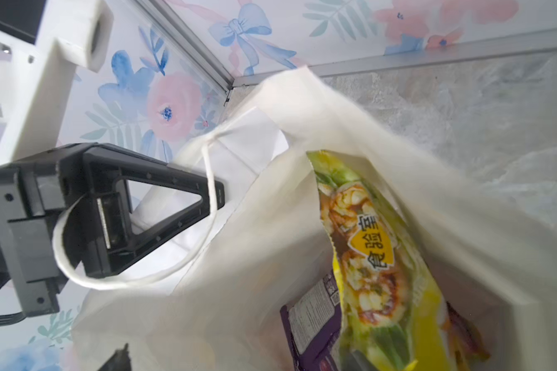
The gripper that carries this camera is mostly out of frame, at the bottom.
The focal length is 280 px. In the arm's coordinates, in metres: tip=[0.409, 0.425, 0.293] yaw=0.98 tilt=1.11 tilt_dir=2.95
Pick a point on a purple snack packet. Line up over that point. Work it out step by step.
Purple snack packet: pixel (313, 335)
Where the gripper would land: (399, 369)
Offset right in the image ≈ -0.057 m
Offset up in the image ≈ 0.028 m
Image right, in the arm's axes = (cos(yaw), sin(yaw)) = (cos(0.98), sin(0.98)) = (0.557, 0.830)
Image up, in the arm's axes = (-sin(yaw), cos(yaw)) = (-0.830, 0.557)
Move = offset right × image right + offset up × image up = -0.057 × (0.557, 0.830) + 0.028 × (-0.830, 0.557) = (-0.055, -0.032) m
Target = tip + move = (0.409, 0.425) + (-0.055, -0.032) = (0.354, 0.393) m
Distance to move = √((-0.055)² + (-0.032)²) = 0.064 m
Lined up to begin with (within 0.02 m)? 0.064 ≥ 0.02, so no
